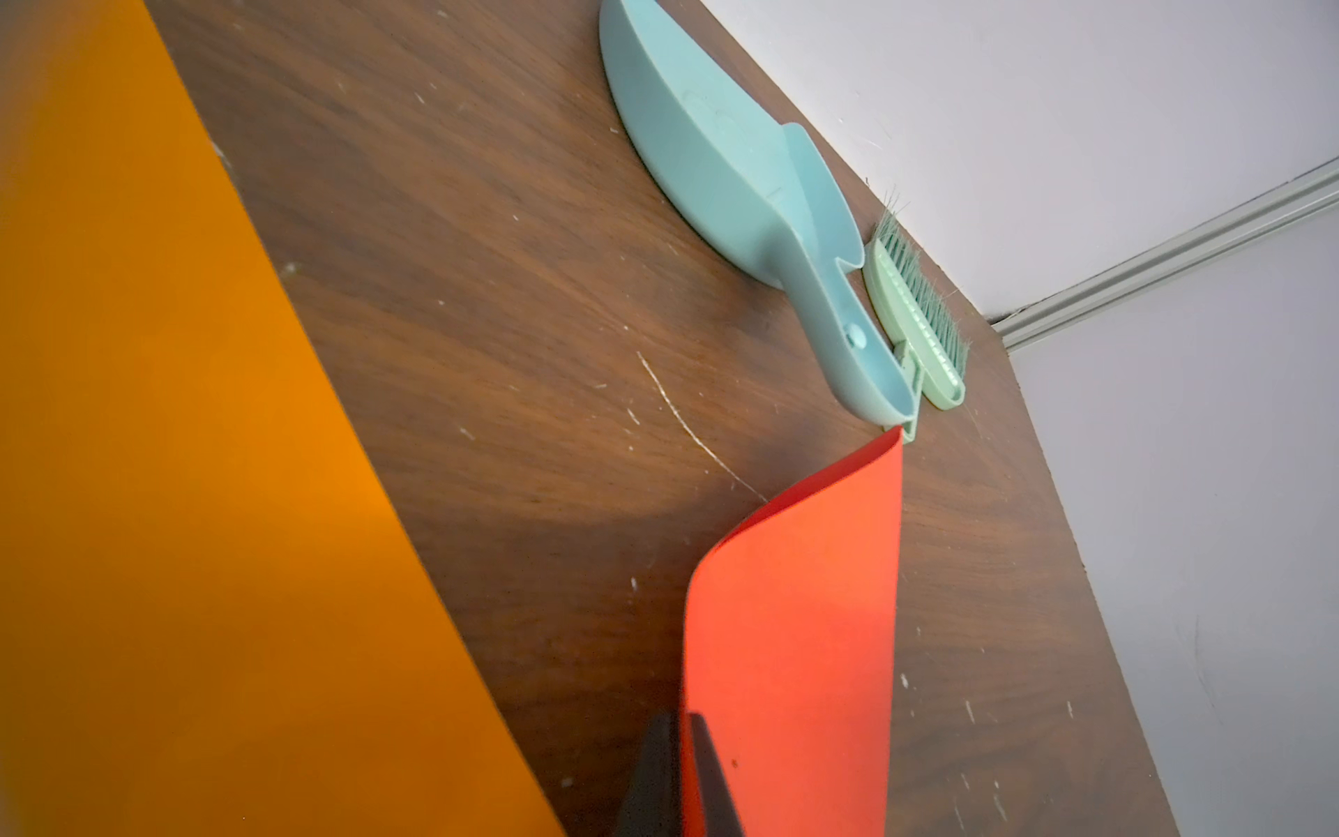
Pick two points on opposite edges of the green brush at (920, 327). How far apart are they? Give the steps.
True span ≈ 12.2 cm
Endpoints: (874, 234), (958, 404)
Span in the image = sqrt((958 - 874)^2 + (404 - 234)^2) = 190 px
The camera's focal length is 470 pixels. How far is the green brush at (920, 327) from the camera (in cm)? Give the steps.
Depth = focal length * true span / span in the image = 470 * 12.2 / 190 = 30.2 cm
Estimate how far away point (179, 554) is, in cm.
6.5
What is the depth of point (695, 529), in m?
0.133
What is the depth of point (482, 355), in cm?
10.6
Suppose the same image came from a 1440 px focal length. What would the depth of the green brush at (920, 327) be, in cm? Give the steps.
Depth = focal length * true span / span in the image = 1440 * 12.2 / 190 = 92.5 cm
